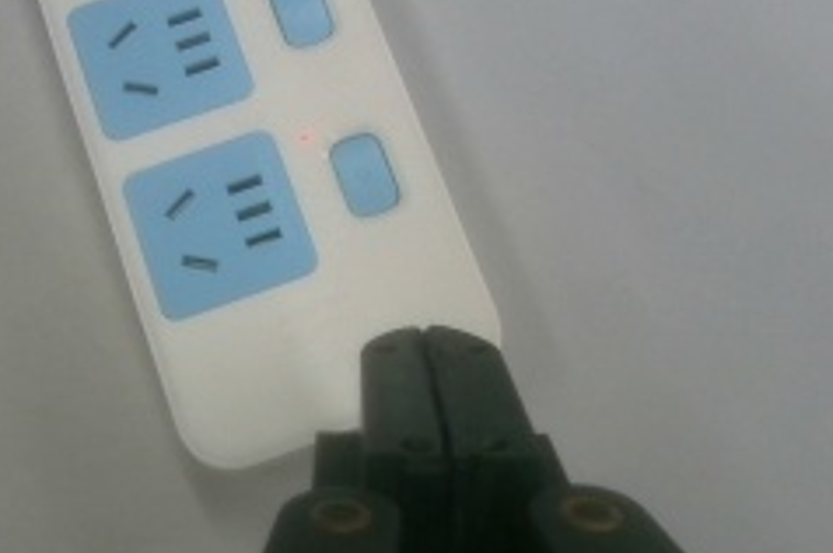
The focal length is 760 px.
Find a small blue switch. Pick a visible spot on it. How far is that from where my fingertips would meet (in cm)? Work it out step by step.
Where the fingertips would meet: at (415, 397), depth ~ 11.2 cm
Small blue switch: at (358, 159), depth ~ 16.4 cm
Ahead = object depth - fingertip depth = 16.4 - 11.2 = 5.2 cm
Right of the fingertips ~ -0.8 cm
Down from the fingertips ~ -4.8 cm
Distance = sqrt(ahead**2 + right**2 + down**2) = sqrt(5.2**2 + (-0.8)**2 + (-4.8)**2) = 7.1 cm
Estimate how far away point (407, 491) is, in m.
0.081
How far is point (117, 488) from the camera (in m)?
0.179
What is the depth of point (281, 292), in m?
0.159
